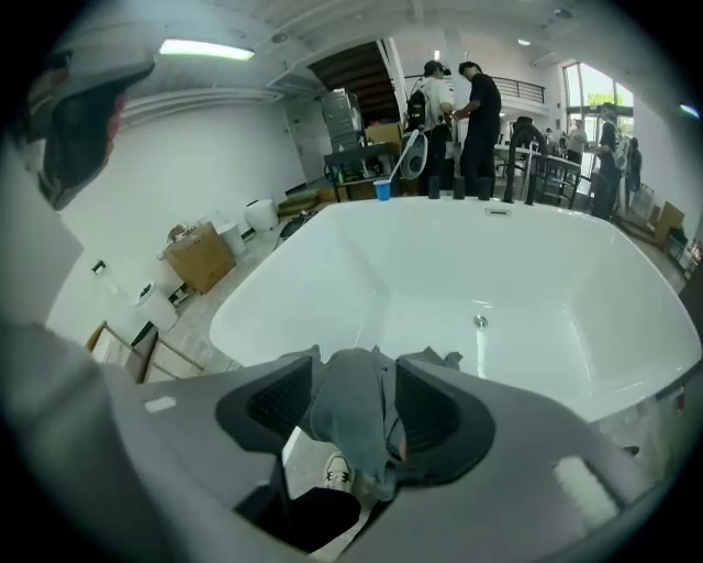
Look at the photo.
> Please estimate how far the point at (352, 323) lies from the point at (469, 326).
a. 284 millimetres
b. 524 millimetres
b. 524 millimetres
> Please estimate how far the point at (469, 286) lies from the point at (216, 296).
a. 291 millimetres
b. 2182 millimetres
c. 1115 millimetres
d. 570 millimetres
b. 2182 millimetres
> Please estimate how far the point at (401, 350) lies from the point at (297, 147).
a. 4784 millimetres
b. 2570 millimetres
a. 4784 millimetres
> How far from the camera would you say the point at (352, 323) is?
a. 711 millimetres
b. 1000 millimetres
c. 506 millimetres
a. 711 millimetres
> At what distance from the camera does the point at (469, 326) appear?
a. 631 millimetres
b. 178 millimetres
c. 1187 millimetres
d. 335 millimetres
a. 631 millimetres
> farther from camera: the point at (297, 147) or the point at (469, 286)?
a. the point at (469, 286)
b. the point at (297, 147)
b. the point at (297, 147)
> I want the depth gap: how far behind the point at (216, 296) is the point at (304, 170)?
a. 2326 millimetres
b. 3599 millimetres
a. 2326 millimetres
